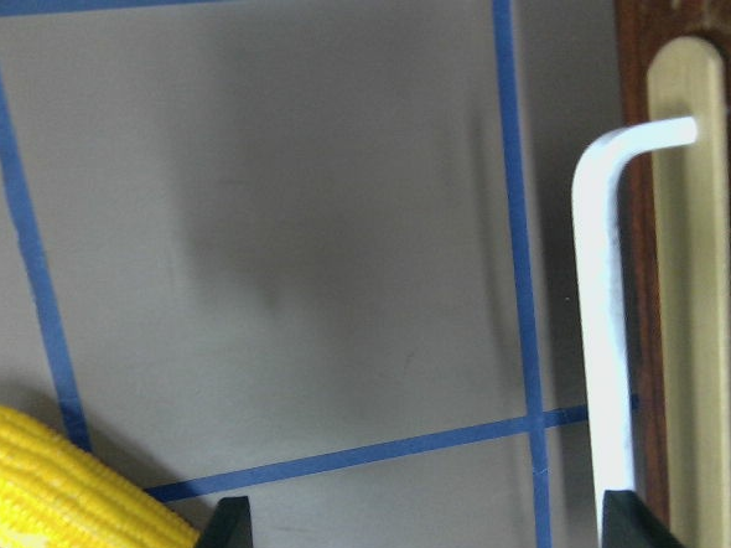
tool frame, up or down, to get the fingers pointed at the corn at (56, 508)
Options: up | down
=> down
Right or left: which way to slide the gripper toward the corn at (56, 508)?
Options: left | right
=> left
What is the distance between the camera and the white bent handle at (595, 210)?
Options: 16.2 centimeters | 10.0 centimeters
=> 16.2 centimeters
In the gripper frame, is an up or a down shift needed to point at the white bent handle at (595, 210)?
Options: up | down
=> up
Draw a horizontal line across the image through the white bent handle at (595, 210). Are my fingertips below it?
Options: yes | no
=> yes
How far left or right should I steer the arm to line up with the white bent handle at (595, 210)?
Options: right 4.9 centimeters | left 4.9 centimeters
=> right 4.9 centimeters
